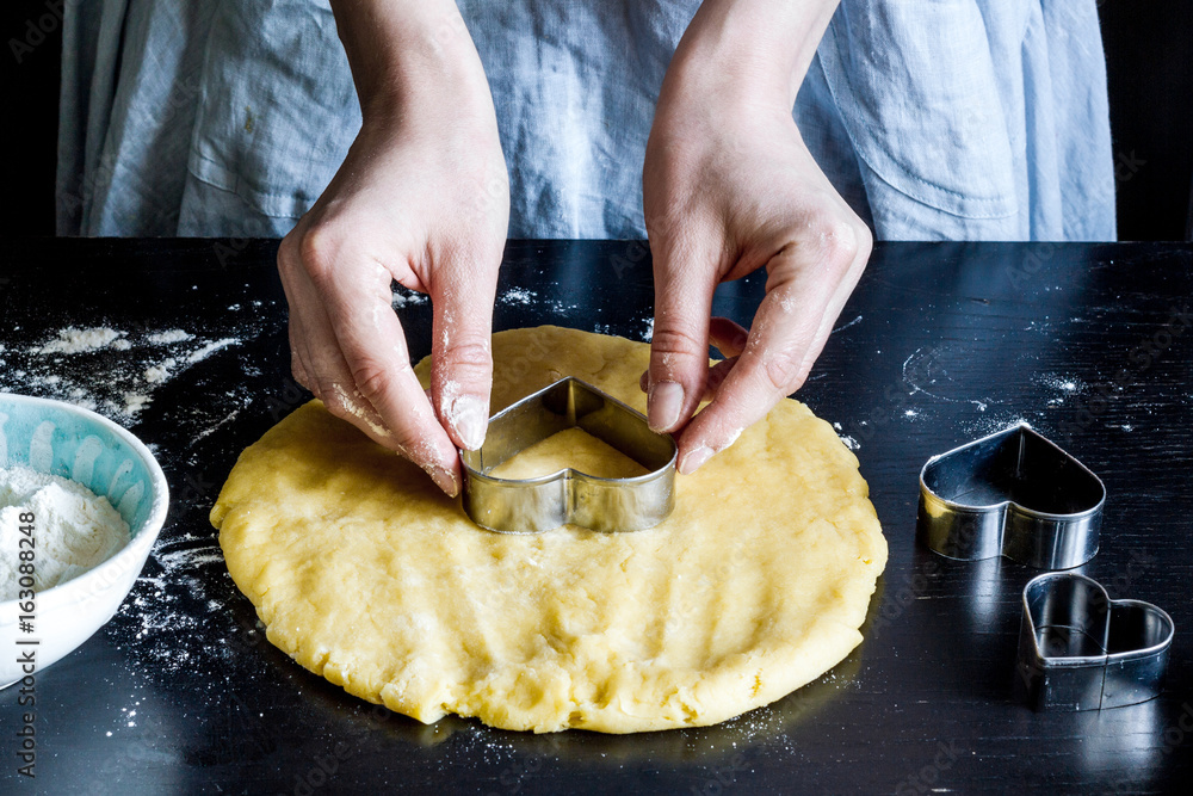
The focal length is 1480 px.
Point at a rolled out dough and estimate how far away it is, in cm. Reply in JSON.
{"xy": [564, 585], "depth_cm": 45.8}
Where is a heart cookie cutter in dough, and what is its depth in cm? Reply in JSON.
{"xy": [568, 481], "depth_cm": 46.9}
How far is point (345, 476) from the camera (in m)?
0.505
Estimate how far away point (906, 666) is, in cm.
44.5
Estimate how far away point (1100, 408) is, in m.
0.560
